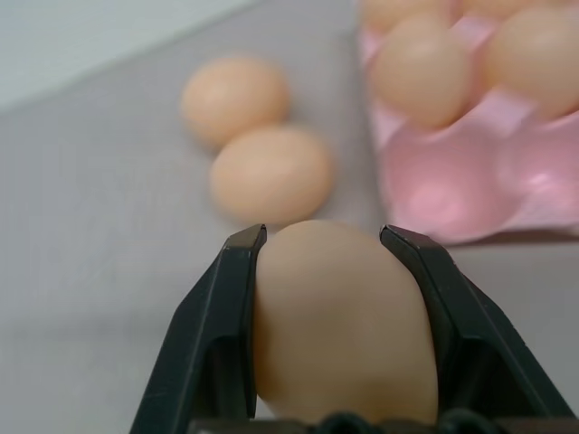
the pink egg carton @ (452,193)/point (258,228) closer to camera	point (258,228)
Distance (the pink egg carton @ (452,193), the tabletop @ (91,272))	15 cm
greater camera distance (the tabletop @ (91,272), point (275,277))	the tabletop @ (91,272)
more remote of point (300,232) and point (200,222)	point (200,222)
